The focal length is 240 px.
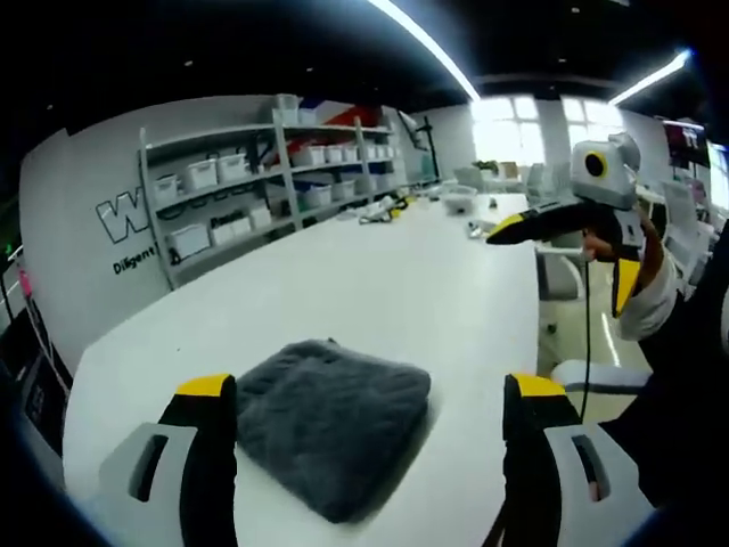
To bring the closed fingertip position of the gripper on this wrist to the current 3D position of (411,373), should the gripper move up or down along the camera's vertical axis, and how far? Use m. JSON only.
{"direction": "down", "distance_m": 0.050}

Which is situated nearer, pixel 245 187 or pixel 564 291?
pixel 564 291

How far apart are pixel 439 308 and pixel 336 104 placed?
15.009 feet

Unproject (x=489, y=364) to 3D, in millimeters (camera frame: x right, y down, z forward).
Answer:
(150, 113, 260)

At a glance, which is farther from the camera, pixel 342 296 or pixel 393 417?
pixel 342 296

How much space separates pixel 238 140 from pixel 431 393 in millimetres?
3051

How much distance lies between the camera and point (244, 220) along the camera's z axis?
236.7 cm

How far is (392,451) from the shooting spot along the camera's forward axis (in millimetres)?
157

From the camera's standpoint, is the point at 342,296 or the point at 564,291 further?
the point at 564,291

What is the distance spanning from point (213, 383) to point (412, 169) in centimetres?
576.4

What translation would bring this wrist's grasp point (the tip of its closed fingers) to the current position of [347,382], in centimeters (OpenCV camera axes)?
(-1.9, 6.2, 10.7)

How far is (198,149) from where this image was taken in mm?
1907

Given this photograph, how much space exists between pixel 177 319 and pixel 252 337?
37.2cm

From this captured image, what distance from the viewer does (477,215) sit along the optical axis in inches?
38.17

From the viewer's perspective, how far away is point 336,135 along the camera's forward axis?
335.9 cm

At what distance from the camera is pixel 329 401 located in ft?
0.678

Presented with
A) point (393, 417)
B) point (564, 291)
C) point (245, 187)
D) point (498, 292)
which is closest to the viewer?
point (393, 417)

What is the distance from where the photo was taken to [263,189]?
2774 millimetres

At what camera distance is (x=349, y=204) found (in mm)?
3632

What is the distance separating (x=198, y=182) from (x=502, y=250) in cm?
222.7

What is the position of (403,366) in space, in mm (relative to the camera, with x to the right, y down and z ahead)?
(37, 99, 244)

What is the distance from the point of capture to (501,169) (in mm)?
3111

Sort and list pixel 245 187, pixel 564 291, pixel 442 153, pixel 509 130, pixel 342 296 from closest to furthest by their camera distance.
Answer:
pixel 342 296 < pixel 564 291 < pixel 245 187 < pixel 509 130 < pixel 442 153

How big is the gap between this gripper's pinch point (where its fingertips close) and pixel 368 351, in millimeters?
219

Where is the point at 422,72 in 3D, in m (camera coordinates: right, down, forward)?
(0.908, -3.428, 3.000)

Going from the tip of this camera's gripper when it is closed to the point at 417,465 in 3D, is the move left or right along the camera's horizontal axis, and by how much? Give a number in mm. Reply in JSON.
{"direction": "right", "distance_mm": 47}

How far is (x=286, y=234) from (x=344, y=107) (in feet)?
9.131
